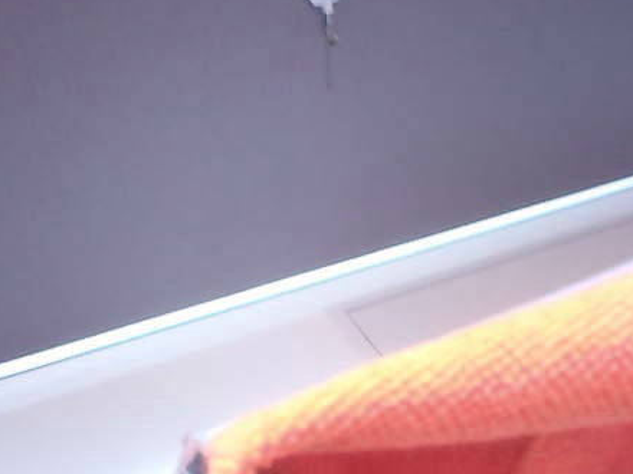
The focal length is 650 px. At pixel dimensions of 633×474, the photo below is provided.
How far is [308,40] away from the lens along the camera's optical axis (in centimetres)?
42.5

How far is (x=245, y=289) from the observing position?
513 millimetres

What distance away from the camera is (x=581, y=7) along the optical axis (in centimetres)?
51.9

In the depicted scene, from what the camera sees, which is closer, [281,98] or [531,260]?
[281,98]

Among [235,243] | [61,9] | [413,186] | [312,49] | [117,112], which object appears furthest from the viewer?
[413,186]

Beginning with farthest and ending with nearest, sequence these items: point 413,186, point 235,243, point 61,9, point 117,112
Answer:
point 413,186 > point 235,243 > point 117,112 > point 61,9

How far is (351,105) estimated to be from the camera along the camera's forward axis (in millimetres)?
467

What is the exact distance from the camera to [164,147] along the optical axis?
0.416 metres

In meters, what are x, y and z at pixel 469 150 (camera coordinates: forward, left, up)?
(0.545, -0.126, 0.072)

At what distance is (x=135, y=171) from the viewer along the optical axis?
416mm

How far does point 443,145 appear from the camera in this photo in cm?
52.9

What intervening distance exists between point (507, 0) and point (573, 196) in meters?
0.240

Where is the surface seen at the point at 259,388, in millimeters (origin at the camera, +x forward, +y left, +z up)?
(460, 40, -107)

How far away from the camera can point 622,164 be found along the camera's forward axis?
25.58 inches

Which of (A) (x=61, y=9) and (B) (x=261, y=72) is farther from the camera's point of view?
(B) (x=261, y=72)

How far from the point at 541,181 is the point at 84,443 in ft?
1.451

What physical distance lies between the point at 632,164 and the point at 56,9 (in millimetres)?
548

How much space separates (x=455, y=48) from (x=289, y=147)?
0.144m

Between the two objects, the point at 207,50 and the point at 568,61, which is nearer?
the point at 207,50

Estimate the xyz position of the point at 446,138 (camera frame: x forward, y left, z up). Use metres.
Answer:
(0.526, -0.104, 0.079)

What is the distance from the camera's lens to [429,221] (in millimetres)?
569

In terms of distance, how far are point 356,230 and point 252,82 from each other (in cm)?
16.5

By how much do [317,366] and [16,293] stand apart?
21.3 centimetres
